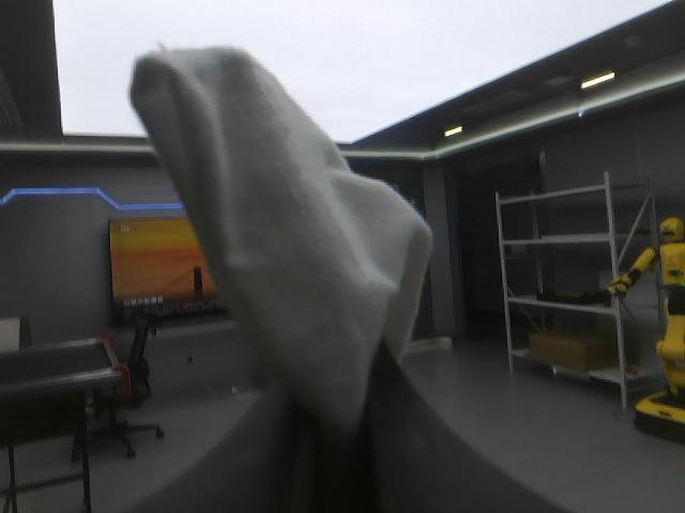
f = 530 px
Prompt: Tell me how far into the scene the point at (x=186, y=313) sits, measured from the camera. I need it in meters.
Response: 5.123 meters

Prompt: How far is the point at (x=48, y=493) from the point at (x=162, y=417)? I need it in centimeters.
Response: 121.8 centimeters

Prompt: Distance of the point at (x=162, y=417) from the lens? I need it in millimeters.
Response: 4272 millimeters

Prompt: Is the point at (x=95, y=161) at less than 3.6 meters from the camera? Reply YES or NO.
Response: NO

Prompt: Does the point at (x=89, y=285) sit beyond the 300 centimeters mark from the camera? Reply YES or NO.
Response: YES

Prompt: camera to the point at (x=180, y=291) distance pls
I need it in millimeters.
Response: 5154 millimeters

